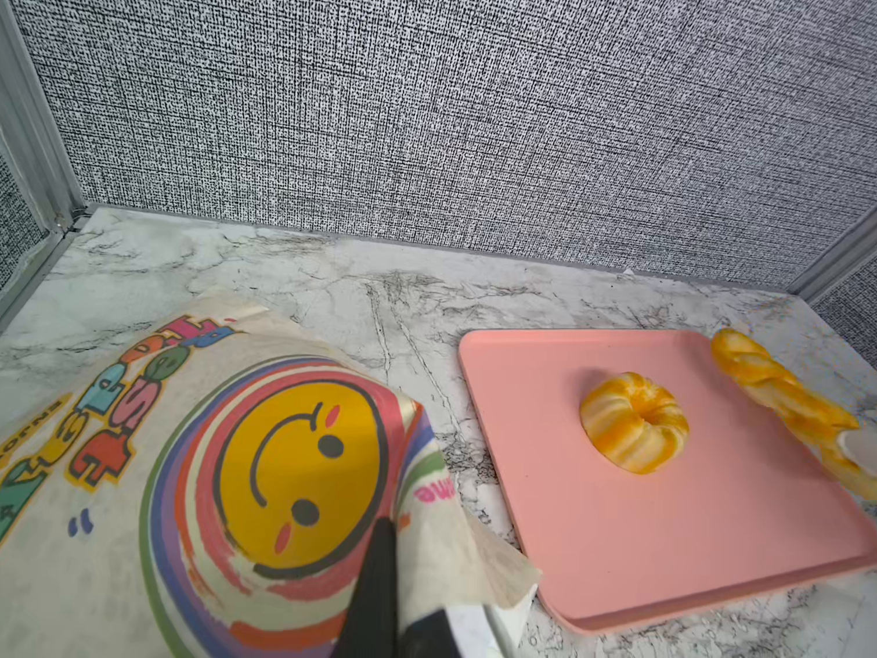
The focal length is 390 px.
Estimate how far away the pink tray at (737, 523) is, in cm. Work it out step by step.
Actual size ~ 28.9 cm
Edge pixels: (642, 330), (711, 607)
Size in the image = sqrt((711 - 642)**2 + (607 - 330)**2) = 285 px
Distance = focal length * actual size / size in the image = 390 * 28.9 / 285 = 39.5 cm
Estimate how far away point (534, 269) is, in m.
0.574
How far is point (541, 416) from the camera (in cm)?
40.1
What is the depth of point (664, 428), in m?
0.362
